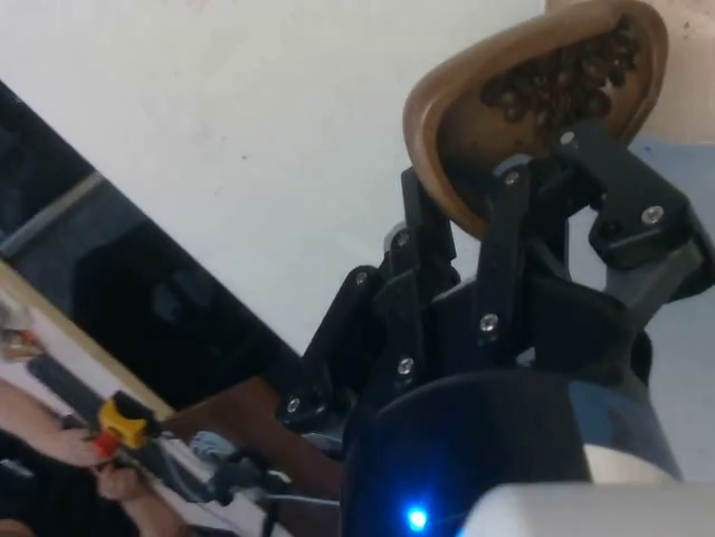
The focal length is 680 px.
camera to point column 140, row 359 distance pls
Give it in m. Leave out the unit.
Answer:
1.438
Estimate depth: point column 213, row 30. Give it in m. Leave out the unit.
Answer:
0.455
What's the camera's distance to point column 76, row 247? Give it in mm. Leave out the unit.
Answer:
1481
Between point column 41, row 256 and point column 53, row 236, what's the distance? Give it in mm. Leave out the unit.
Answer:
107
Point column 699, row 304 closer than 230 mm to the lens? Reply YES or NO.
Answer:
NO
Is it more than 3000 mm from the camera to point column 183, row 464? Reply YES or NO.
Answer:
NO
